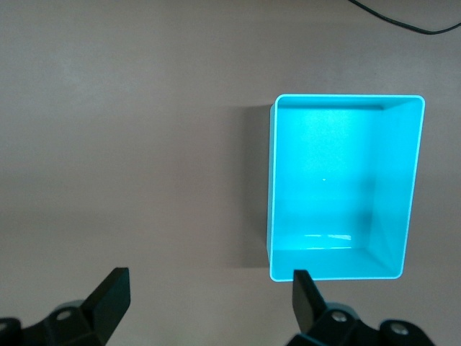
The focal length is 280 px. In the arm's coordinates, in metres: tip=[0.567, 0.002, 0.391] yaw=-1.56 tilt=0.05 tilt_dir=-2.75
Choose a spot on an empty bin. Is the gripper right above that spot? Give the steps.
Empty bin: at (272, 181)
Spot straight below the gripper: (220, 171)
Error right in the picture ~ 0.087 m
Error up in the picture ~ -0.003 m
Picture right, in the arm's axes = (cos(yaw), sin(yaw)) = (cos(-1.56), sin(-1.56)) = (0.011, -1.000)
Picture up, in the arm's axes = (-sin(yaw), cos(yaw)) = (1.000, 0.011)
Move = error right * picture right + error up * picture up = 0.087 * (0.011, -1.000) + (-0.003) * (1.000, 0.011) = (-0.002, -0.087) m
Target = tip + move = (0.567, 0.002) + (-0.002, -0.087) = (0.565, -0.085) m
Length of the move = sqrt((-0.002)**2 + (-0.087)**2) = 0.087 m
Lined up (within 0.02 m)? 0.087 >= 0.02, so no
